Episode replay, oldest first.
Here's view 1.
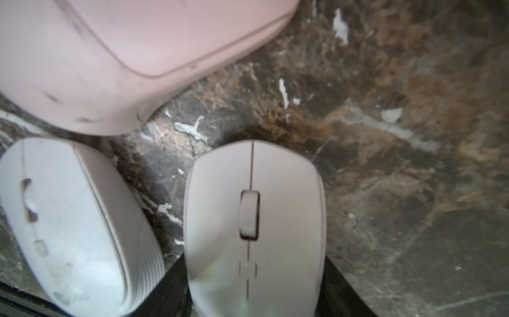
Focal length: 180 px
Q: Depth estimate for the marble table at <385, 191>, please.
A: ~8.0 centimeters.
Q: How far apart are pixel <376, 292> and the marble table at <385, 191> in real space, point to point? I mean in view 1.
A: ~6.3 centimeters.
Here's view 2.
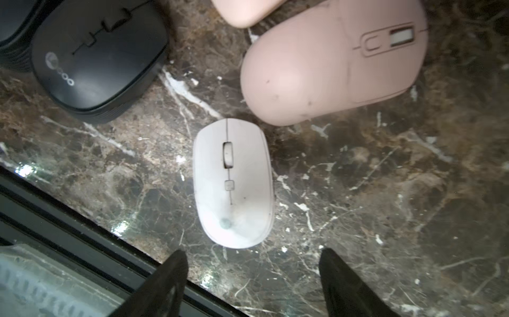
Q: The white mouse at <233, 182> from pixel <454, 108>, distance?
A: ~16.5 centimeters.
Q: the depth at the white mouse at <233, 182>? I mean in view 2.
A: ~12.3 centimeters.
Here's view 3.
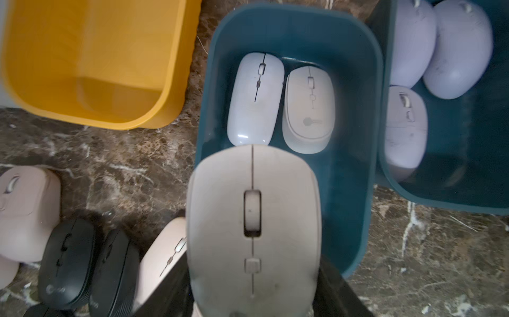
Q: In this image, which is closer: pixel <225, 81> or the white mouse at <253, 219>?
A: The white mouse at <253, 219>.
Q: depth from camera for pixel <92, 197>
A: ~23.0 centimeters.
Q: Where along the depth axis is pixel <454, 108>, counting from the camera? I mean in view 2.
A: ~12.7 centimeters.
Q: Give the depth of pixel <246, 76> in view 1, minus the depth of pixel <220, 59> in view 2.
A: -6.0 centimeters.
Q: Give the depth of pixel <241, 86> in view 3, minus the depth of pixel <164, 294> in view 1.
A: 13.9 centimeters.
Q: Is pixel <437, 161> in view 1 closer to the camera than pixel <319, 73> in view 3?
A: Yes.
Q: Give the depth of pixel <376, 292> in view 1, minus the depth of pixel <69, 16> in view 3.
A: -10.4 centimeters.
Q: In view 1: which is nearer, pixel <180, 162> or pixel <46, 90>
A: Pixel <46, 90>.
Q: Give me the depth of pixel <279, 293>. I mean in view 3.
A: ~7.2 centimeters.
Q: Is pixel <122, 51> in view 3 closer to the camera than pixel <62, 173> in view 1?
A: No.
